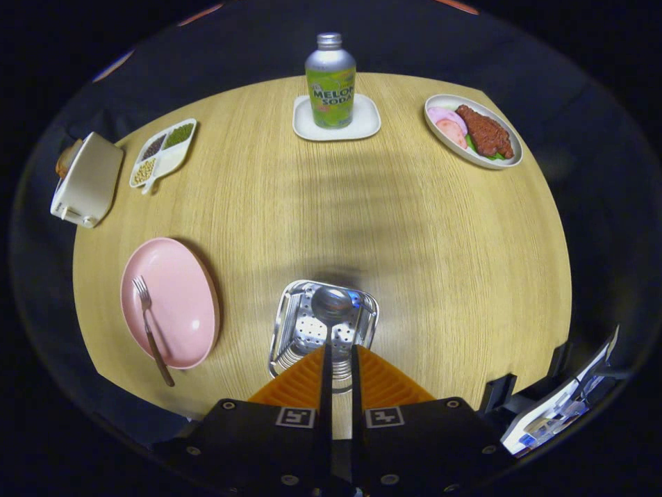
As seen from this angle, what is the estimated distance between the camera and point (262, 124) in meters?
0.321

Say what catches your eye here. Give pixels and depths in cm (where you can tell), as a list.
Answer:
- perforated metal cutlery holder (298,330)
- green soda can (330,82)
- fork (148,324)
- round wooden table (447,262): 26.4 cm
- toaster (86,178)
- pink oval plate (184,304): 26.1 cm

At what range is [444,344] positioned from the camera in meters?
0.245

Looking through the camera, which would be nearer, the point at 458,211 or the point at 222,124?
the point at 458,211

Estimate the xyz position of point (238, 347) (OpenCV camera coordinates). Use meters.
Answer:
(-0.124, 0.146, 0.255)

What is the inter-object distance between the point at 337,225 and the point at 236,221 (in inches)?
5.36

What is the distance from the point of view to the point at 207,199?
297 millimetres

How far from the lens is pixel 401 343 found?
0.817 feet

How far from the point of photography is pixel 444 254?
266 millimetres

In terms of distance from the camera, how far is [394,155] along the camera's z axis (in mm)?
293

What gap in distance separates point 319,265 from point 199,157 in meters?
0.298

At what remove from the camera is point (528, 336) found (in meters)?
0.235

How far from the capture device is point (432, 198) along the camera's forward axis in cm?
27.9

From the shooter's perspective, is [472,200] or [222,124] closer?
[472,200]

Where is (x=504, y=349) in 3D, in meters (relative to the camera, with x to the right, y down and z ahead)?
(0.260, 0.174, 0.234)

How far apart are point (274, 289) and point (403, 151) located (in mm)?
283

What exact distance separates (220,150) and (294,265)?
10.17 inches
